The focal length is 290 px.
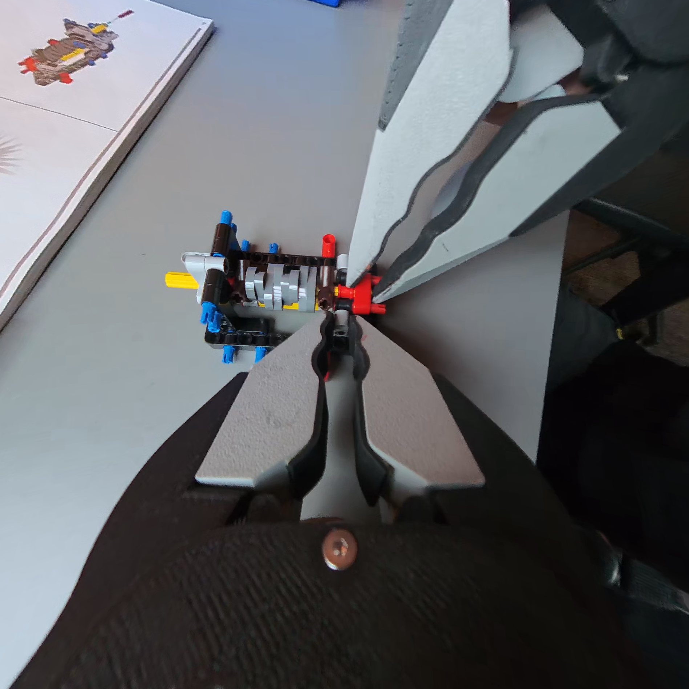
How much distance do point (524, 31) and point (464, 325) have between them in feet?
0.401

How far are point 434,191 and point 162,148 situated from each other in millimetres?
184

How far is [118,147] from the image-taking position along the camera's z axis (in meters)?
0.179

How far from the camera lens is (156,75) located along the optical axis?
0.202m

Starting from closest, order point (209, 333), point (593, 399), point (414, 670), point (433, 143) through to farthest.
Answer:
point (414, 670), point (433, 143), point (209, 333), point (593, 399)

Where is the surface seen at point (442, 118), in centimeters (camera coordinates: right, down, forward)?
(3.2, -7.4, 9.6)

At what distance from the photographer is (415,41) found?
0.086 metres

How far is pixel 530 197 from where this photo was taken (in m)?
0.106

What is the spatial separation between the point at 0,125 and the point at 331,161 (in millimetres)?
199

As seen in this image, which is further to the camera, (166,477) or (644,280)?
(644,280)

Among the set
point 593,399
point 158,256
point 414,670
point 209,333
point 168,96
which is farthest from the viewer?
point 593,399

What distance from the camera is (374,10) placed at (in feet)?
0.865

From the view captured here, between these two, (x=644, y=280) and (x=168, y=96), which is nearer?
(x=168, y=96)

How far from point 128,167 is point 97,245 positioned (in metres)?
0.059

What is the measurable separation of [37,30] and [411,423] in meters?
0.355

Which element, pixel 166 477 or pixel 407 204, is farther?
pixel 407 204

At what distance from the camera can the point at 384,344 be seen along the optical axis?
0.109m

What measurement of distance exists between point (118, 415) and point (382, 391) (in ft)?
0.428

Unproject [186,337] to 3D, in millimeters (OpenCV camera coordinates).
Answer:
(-83, -4, 154)

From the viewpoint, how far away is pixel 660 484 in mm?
159

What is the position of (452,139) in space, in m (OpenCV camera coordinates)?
(0.036, -0.069, 0.099)

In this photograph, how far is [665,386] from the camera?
0.204 metres

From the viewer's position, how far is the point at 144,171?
184 millimetres
